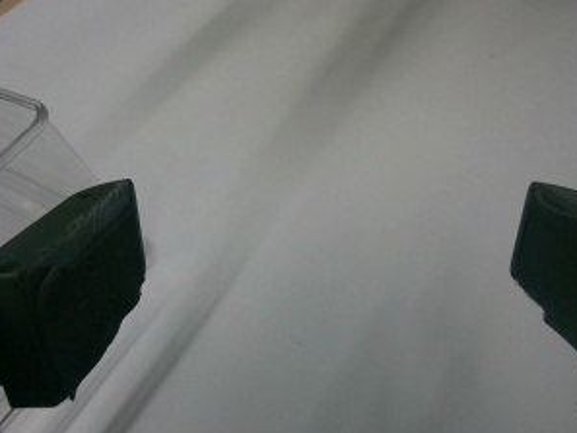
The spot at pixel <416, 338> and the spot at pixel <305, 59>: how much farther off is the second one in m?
Close to 0.112 m.
